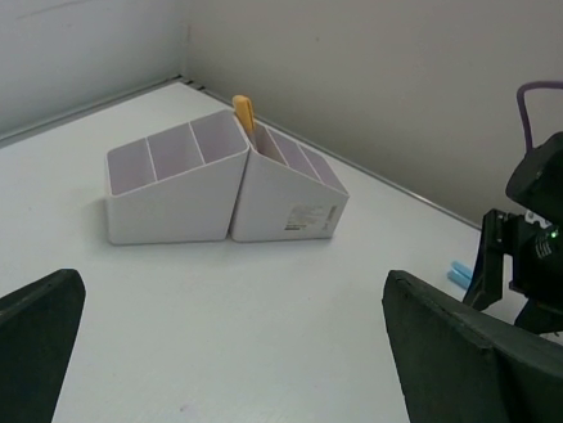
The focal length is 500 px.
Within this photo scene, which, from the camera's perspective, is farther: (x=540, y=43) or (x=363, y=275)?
(x=540, y=43)

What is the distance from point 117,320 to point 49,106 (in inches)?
17.88

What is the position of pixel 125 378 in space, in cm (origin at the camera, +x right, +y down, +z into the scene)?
(-14.0, 15.0, 43.7)

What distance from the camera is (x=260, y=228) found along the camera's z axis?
615mm

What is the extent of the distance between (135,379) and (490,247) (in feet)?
1.244

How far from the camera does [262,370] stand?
18.94 inches

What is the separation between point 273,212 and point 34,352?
0.494 metres

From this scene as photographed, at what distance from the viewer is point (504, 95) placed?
2.498 ft

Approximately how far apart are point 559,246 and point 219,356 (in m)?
0.334

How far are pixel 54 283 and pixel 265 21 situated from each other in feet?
2.774

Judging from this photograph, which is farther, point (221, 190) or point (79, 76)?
point (79, 76)

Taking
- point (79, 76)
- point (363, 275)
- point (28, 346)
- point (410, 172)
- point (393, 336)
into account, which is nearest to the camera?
point (28, 346)

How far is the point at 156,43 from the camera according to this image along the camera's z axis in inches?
36.48

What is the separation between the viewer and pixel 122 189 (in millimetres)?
552

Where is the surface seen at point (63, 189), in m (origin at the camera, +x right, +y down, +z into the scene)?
(-0.275, -0.028, 0.618)

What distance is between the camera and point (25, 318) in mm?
109

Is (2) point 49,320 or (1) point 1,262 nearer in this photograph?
(2) point 49,320

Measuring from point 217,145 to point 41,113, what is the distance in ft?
1.194

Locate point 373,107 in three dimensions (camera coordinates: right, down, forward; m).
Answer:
(0.155, -0.176, 0.868)

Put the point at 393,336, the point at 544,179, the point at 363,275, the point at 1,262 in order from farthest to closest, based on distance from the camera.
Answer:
the point at 363,275, the point at 1,262, the point at 544,179, the point at 393,336

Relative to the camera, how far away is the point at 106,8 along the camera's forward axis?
790mm

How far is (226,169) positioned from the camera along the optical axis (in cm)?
54.5

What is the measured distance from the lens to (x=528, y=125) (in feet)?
2.417
